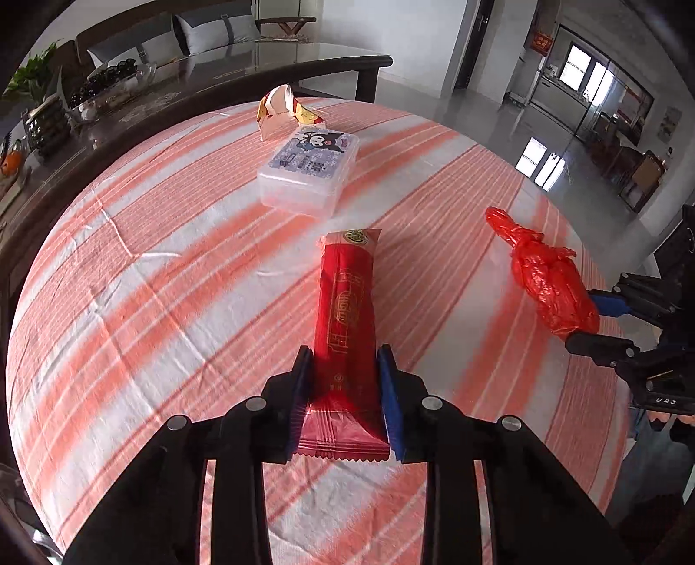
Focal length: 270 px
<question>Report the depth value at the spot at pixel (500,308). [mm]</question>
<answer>About 169 millimeters</answer>
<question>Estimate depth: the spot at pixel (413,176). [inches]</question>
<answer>About 9.4 inches</answer>
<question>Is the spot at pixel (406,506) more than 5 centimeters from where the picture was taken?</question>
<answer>Yes</answer>
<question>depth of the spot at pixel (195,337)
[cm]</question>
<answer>About 13.5 centimeters</answer>
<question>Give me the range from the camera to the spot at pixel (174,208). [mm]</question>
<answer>About 185 millimeters</answer>
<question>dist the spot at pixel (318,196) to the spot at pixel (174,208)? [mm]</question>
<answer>About 129 millimeters</answer>
